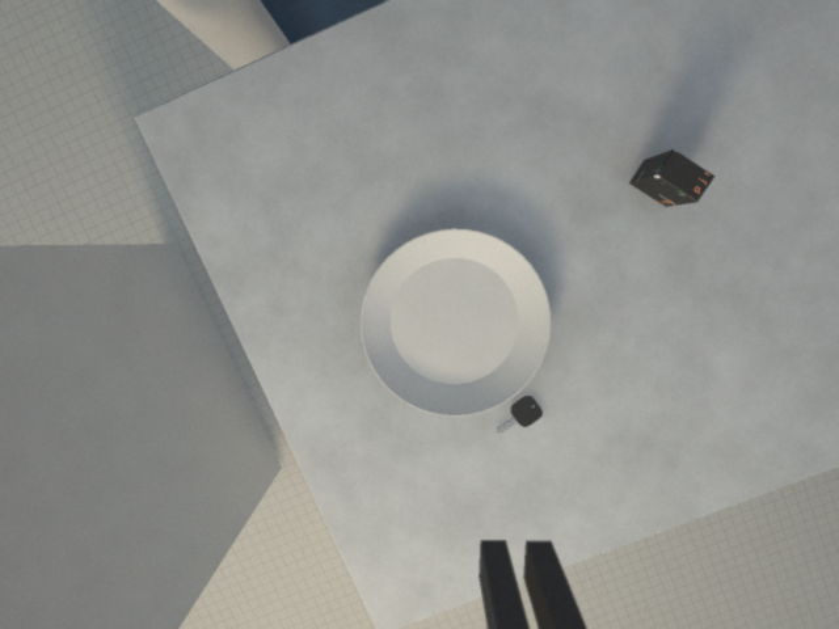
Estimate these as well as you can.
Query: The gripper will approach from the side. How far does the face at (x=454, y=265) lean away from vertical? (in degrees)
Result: 89 deg
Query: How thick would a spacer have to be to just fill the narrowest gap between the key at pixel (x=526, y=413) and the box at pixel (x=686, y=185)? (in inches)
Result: 8.1 inches
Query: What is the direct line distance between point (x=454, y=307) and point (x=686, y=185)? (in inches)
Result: 8.2 inches
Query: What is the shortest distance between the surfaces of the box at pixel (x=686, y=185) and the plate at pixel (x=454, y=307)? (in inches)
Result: 4.4 inches
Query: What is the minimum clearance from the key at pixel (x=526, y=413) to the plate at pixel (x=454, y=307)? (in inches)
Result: 0.9 inches
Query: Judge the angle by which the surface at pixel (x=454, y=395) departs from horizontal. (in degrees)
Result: 34 deg
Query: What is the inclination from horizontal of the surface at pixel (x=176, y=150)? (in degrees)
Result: 0 deg
